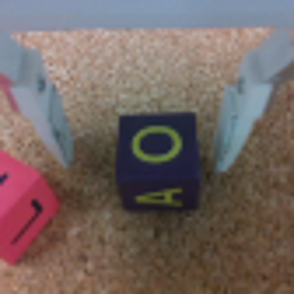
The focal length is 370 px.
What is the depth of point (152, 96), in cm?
21.6
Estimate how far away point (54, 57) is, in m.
0.24
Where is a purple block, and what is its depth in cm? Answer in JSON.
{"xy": [159, 162], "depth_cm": 15.3}
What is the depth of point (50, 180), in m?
0.19
